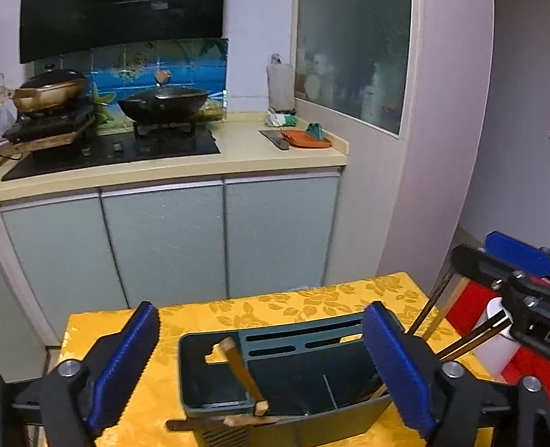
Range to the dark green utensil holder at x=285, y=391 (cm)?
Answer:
Estimated at 27.8 cm.
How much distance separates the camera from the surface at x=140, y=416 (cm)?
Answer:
31.4 cm, roughly.
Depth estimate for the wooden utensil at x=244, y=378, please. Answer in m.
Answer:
It's 0.155 m away.
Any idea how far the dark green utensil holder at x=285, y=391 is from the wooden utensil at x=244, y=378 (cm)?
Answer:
Around 15.0 cm.
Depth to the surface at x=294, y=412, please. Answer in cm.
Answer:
Around 30.5 cm.
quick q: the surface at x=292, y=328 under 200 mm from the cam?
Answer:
No
